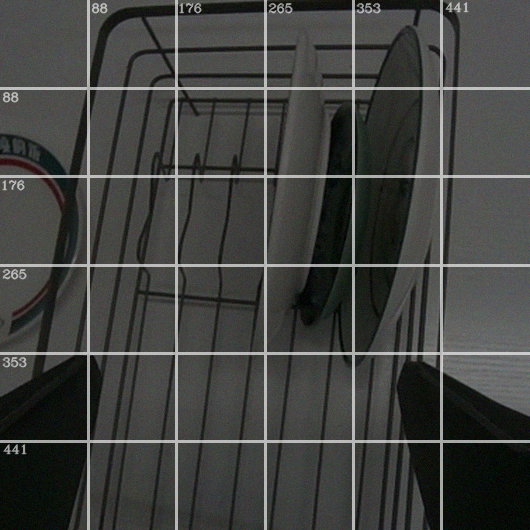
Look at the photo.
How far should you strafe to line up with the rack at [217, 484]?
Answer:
2.5 cm left
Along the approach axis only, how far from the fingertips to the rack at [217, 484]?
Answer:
8.6 cm
